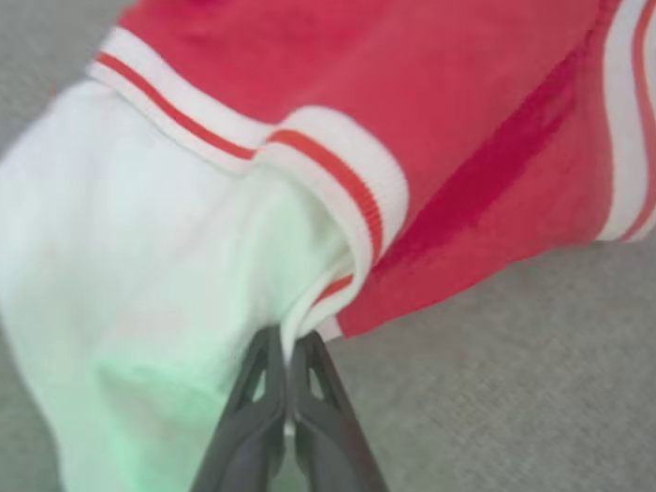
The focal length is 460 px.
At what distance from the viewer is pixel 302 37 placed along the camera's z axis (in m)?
0.15

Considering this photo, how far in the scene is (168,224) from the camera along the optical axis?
13.0 centimetres

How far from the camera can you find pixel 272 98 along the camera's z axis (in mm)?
140

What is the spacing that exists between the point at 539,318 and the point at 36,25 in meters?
0.20

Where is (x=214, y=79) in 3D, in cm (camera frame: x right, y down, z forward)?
(-3.5, -5.2, 14.1)

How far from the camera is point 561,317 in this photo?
13.7 cm

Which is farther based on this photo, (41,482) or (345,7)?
(345,7)

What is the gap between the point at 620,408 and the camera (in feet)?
0.43

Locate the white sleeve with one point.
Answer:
[137, 296]

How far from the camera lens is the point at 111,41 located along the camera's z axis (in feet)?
0.46

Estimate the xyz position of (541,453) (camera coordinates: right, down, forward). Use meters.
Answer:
(0.059, 0.057, 0.128)

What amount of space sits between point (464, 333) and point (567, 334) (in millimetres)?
30

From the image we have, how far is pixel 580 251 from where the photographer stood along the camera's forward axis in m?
0.14

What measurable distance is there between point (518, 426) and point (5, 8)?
233 mm

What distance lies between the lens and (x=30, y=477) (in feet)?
0.39

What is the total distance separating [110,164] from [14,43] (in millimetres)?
79
